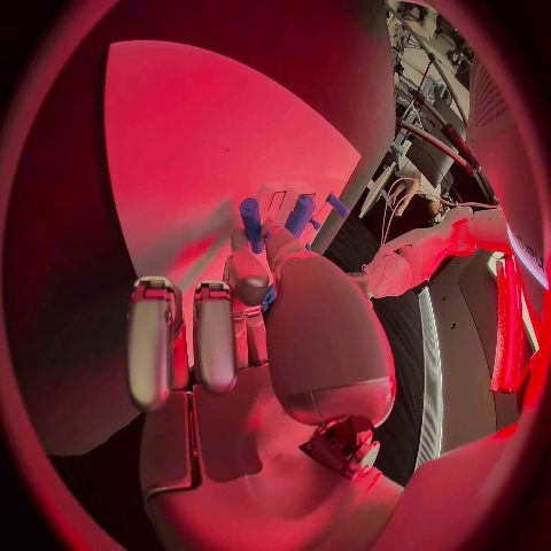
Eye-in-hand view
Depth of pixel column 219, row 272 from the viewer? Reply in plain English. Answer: The camera sees pixel column 219, row 272 at a depth of 0.165 meters.
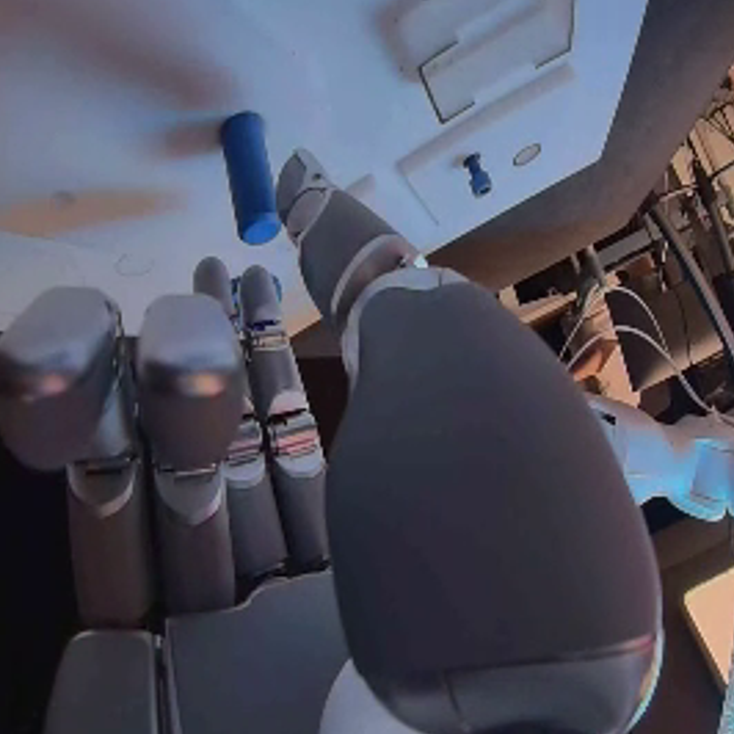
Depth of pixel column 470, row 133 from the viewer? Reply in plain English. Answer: The camera sees pixel column 470, row 133 at a depth of 0.191 meters.
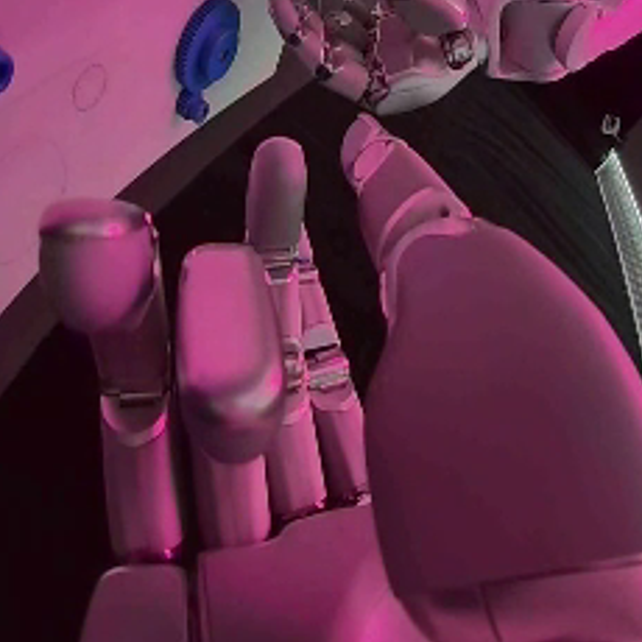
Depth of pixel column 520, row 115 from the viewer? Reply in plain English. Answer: The camera sees pixel column 520, row 115 at a depth of 1.954 meters.
